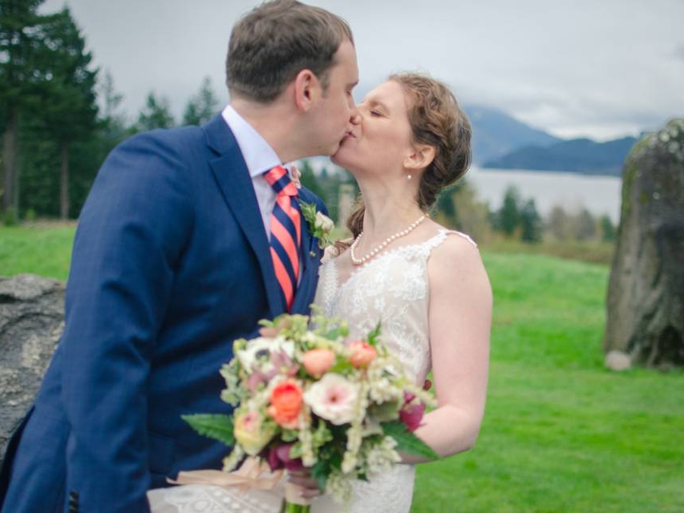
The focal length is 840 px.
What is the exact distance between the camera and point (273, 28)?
10.2 feet

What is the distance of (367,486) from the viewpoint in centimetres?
363

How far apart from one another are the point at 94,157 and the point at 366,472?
49206mm

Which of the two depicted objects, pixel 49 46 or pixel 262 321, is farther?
pixel 49 46

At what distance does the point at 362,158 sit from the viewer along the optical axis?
4093 millimetres

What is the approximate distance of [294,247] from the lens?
335cm

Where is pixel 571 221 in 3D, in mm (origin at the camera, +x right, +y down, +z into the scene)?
(11971, -1822, 43733)

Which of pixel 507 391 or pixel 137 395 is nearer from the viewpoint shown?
pixel 137 395

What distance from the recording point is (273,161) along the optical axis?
3.31 metres

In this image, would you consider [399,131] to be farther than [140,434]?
Yes

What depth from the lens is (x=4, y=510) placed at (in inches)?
123

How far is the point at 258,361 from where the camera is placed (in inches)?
104

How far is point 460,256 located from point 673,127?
11422 millimetres

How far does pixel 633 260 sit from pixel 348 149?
1046cm

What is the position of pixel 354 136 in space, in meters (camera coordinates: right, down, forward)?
(0.06, -0.58, 4.05)

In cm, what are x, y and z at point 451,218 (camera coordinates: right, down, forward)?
(565, -196, 4319)

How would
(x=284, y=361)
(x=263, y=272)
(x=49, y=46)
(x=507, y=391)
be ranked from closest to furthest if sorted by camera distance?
(x=284, y=361) < (x=263, y=272) < (x=507, y=391) < (x=49, y=46)

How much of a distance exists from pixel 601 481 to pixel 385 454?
6.75 metres

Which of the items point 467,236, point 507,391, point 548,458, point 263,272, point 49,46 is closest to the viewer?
point 263,272

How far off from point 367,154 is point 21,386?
244cm

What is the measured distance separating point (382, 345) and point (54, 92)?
42.4 meters

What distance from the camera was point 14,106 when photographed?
39746mm

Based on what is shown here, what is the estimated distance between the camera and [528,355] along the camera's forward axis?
1484 centimetres
